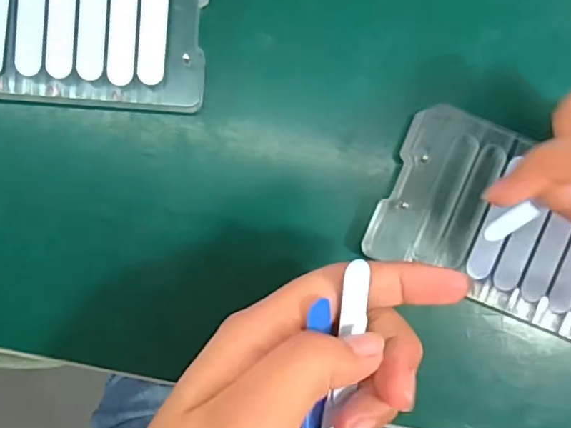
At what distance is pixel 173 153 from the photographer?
8.34 inches

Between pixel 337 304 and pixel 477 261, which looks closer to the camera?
pixel 337 304

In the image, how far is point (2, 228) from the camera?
8.14 inches

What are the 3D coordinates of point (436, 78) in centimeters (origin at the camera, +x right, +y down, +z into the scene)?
(6.2, -5.7, 22.9)

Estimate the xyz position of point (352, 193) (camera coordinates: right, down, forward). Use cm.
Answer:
(2.7, -0.9, 22.3)

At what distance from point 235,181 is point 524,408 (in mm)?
155

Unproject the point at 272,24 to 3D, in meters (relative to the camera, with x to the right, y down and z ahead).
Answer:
(-0.006, -0.078, 0.219)

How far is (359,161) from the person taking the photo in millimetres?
224

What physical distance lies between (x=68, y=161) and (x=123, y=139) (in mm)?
24

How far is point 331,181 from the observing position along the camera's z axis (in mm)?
223

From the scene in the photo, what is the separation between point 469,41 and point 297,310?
14.0cm

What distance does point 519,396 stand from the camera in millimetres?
235

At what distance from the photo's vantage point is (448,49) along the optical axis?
228 mm

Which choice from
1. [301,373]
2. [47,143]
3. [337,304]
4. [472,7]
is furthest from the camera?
[472,7]

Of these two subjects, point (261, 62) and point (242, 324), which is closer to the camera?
point (242, 324)

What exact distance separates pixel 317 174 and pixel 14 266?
0.432ft

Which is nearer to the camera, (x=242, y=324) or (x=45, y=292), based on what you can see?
(x=242, y=324)

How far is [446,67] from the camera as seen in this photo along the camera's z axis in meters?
0.23

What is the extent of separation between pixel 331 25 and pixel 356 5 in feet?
0.04

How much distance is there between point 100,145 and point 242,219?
0.07 metres

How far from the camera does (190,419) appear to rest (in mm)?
144

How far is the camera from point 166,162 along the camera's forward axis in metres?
0.21

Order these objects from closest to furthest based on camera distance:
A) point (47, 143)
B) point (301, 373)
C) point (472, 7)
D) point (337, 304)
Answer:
point (301, 373) < point (337, 304) < point (47, 143) < point (472, 7)
